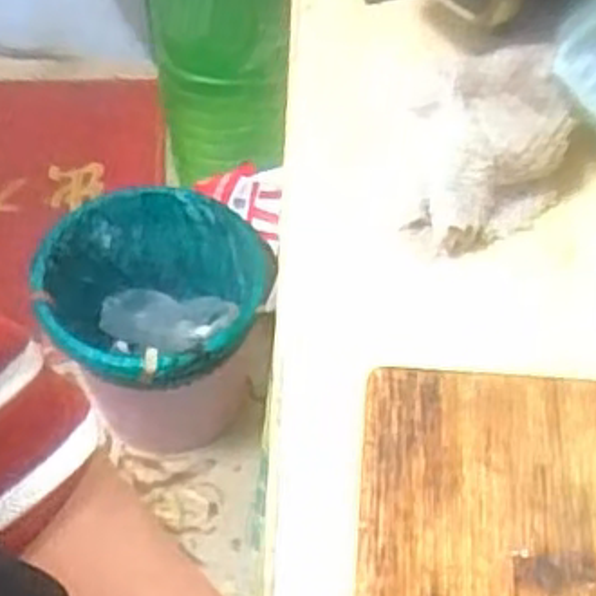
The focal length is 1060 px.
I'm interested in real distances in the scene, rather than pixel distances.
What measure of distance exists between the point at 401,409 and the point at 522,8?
10.10 inches

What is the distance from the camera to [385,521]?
0.430m

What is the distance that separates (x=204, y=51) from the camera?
60.01 inches

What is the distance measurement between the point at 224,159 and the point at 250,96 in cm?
12.7

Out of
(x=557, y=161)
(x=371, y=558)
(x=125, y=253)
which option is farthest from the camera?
(x=125, y=253)

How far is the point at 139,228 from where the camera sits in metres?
1.357

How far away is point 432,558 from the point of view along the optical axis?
421 mm

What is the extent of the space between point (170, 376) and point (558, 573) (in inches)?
33.66

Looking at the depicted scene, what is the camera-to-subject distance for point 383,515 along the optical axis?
0.432 metres

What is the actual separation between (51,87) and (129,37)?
24.4 centimetres

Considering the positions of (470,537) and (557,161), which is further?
(557,161)

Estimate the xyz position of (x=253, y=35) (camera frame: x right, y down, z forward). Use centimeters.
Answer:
(-5.8, -35.2, 143.9)

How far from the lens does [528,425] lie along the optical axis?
17.97 inches

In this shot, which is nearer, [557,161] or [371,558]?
[371,558]

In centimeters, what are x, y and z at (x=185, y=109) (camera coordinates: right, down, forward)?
(-16.5, -27.8, 158.2)

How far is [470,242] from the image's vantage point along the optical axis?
0.544 m

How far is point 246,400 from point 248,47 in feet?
1.587

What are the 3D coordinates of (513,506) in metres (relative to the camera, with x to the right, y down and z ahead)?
(0.090, 0.087, 0.436)

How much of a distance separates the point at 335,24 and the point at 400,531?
0.373 metres

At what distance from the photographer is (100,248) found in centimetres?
136.0

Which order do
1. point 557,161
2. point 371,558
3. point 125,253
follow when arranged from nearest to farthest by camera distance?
point 371,558, point 557,161, point 125,253

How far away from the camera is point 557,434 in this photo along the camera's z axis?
45.5 centimetres
